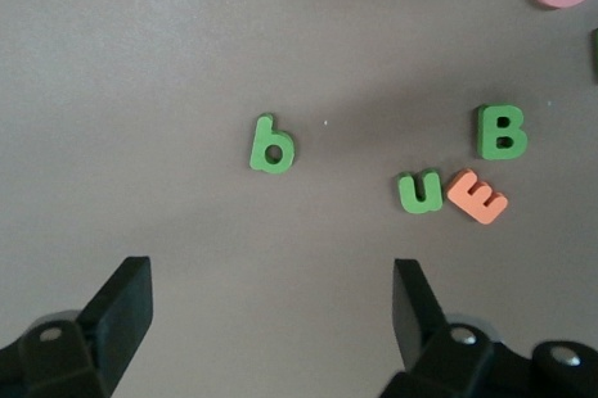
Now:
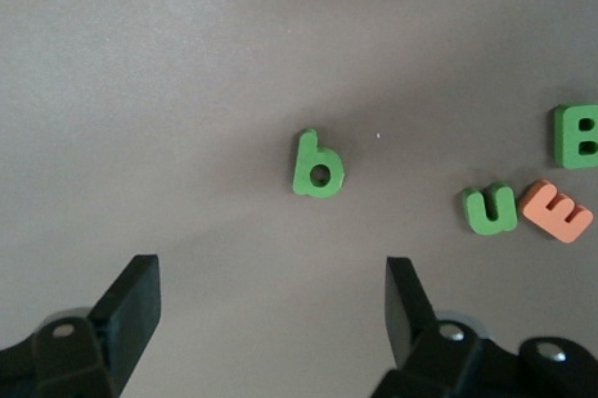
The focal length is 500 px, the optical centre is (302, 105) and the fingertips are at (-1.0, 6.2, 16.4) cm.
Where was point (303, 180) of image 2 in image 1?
[259, 158]
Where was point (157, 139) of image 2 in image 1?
[137, 116]
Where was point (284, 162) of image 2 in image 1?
[243, 141]
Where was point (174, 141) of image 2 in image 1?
[151, 119]
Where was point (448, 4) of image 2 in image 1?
[390, 13]
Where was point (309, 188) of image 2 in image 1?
[263, 164]
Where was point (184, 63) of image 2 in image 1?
[162, 52]
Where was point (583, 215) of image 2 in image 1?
[499, 200]
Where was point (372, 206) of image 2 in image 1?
[318, 183]
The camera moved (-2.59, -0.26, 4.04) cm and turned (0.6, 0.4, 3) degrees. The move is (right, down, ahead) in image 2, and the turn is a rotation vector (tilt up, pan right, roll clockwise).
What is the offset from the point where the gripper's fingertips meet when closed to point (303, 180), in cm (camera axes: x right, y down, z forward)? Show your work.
In image 1: (259, 158)
Lens distortion: small
Corrected for the turn = (259, 158) rotated by (-0.6, -0.4, -3) degrees = (258, 166)
Shift in x = 258 − 303 = -45 px
Pixels from centre = 258 − 302 = -44 px
Depth = (focal length × move right − pixels from centre × move ahead) / shift = (500 × (-2.59) − (-44) × 4.04) / (-45) = (-1295 − (-177.76)) / (-45) = -1117.24 / (-45) = 24.8 cm
Right of the camera = (x − centre x) × depth / focal length = (303 − 302) × 24.8 / 500 = 0.0 cm
Down from the camera = (y − centre y) × depth / focal length = (180 − 105) × 24.8 / 500 = 3.7 cm
From the fingertips = (right, down, depth) − fingertips = (0.0, 3.7, 24.8) − (-1.0, 6.2, 16.4) = (1.0, -2.5, 8.4) cm
Would the fingertips close on that exact spot? no
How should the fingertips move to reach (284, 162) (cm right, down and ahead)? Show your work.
In image 1: (243, 141)
Lens distortion: small
Corrected for the turn = (243, 141) rotated by (-0.6, -0.4, -3) degrees = (242, 149)
Shift in x = 242 − 284 = -42 px
Pixels from centre = 242 − 302 = -60 px
Depth = (focal length × move right − pixels from centre × move ahead) / shift = (500 × (-2.59) − (-60) × 4.04) / (-42) = (-1295 − (-242.4)) / (-42) = -1052.6 / (-42) = 25.1 cm
Right of the camera = (x − centre x) × depth / focal length = (284 − 302) × 25.1 / 500 = -0.9 cm
Down from the camera = (y − centre y) × depth / focal length = (162 − 105) × 25.1 / 500 = 2.9 cm
From the fingertips = (right, down, depth) − fingertips = (-0.9, 2.9, 25.1) − (-1.0, 6.2, 16.4) = (0.1, -3.3, 8.7) cm
Would the fingertips close on that exact spot? no
